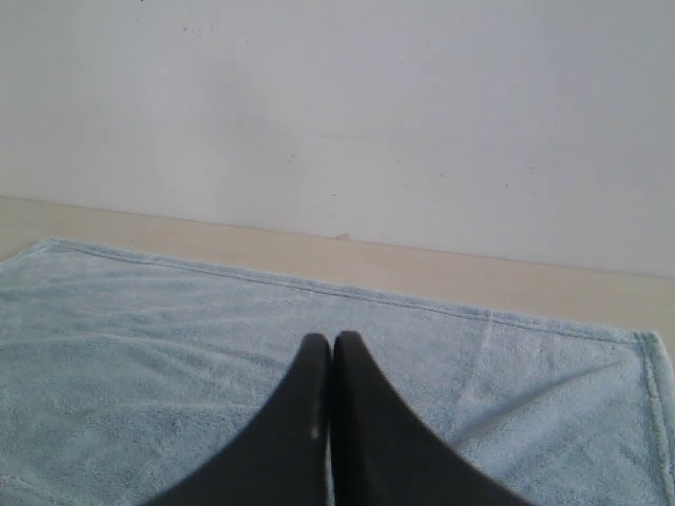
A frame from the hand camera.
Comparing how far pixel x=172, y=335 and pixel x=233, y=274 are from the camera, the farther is pixel x=233, y=274.
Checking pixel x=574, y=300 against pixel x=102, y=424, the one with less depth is pixel x=102, y=424.
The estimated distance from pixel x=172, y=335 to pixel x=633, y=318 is 46.7 centimetres.
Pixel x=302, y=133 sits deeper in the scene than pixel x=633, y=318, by 15.8 centimetres.
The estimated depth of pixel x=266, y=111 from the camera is 70.0 centimetres.
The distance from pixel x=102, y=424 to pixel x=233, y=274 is 25.6 centimetres.
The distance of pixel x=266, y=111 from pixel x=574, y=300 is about 44.6 centimetres.
